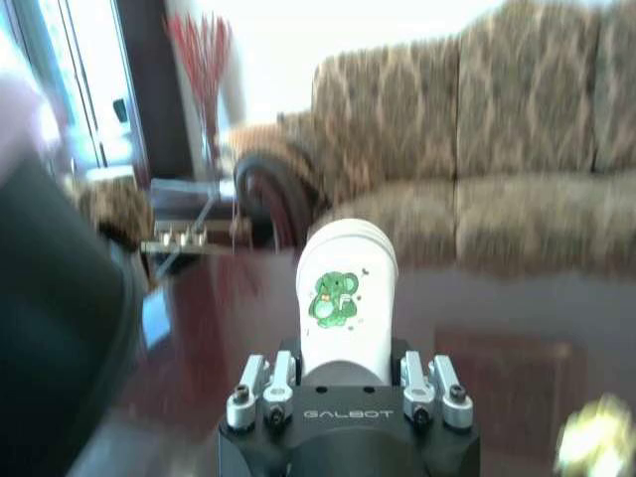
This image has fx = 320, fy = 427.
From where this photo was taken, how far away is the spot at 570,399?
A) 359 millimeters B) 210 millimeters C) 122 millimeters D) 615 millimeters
A
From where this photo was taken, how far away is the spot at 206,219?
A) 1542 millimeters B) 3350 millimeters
A
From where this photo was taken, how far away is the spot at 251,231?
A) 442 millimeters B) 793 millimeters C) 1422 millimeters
C
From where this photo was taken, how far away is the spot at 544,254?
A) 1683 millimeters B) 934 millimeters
B
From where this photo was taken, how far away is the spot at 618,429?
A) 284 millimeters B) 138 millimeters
A
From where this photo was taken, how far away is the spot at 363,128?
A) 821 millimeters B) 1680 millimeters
B
